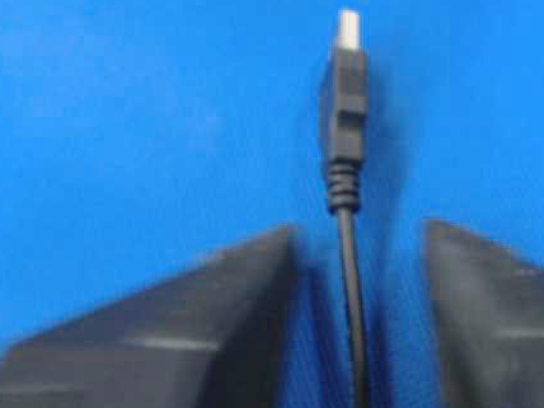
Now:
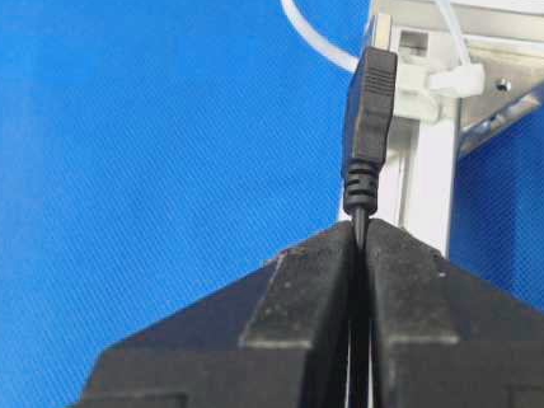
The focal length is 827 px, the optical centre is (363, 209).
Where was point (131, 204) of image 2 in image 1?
out of view
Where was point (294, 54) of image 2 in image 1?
out of view
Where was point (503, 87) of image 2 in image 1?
out of view
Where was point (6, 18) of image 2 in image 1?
out of view
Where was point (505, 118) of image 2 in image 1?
out of view
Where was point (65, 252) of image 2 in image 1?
out of view
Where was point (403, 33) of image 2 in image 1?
out of view
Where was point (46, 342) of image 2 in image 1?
out of view
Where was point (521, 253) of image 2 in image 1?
out of view
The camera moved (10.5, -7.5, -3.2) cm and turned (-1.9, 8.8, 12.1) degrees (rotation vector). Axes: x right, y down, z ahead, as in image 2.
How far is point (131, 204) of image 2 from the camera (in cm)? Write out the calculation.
In image 1: out of view, so can't triangulate
Depth by eye: about 24.7 cm
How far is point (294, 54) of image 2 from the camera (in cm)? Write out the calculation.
In image 1: out of view, so can't triangulate
Depth by eye: about 27.4 cm
